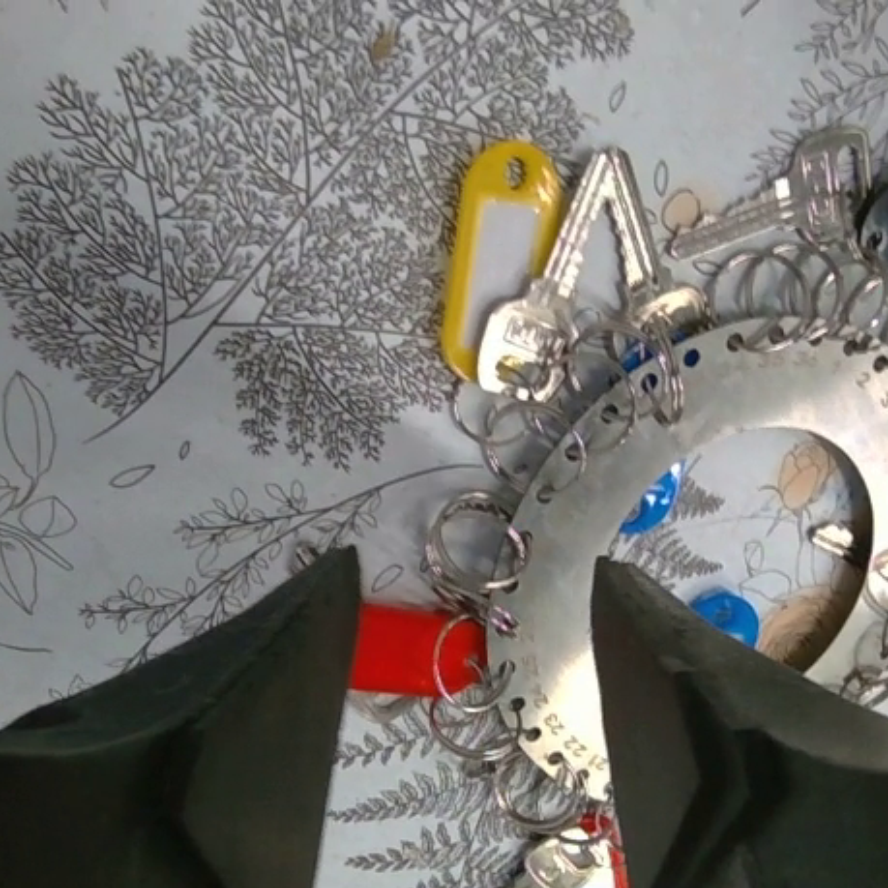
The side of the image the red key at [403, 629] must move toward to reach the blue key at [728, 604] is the right.
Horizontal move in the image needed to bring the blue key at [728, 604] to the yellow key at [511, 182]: left.
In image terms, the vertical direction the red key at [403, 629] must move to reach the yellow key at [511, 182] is up.
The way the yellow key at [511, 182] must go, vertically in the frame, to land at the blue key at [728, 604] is down.
